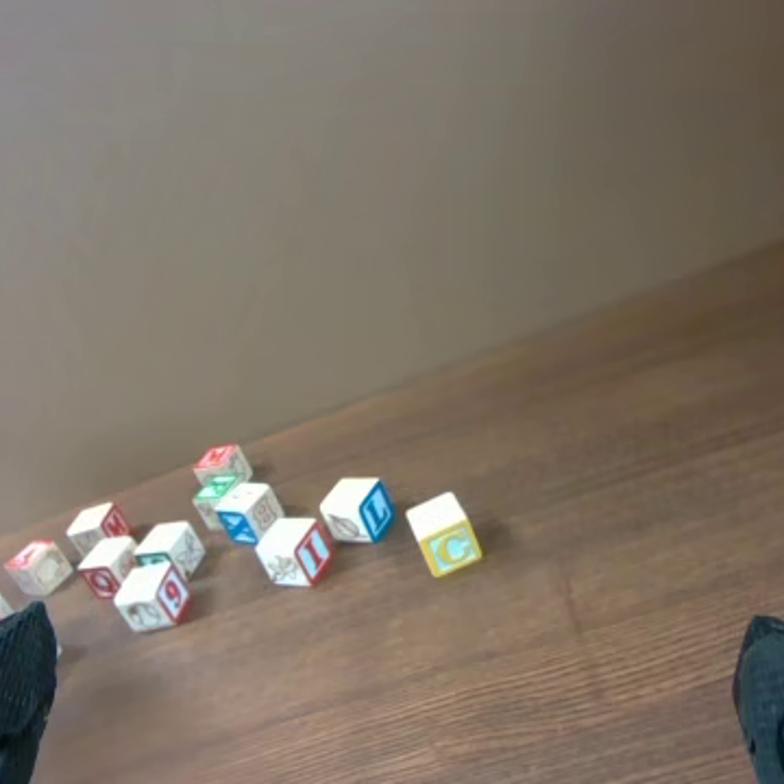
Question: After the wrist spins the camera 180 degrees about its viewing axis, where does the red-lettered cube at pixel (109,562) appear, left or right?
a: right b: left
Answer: a

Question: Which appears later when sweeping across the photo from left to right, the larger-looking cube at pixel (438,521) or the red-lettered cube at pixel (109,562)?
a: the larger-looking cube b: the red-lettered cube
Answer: a

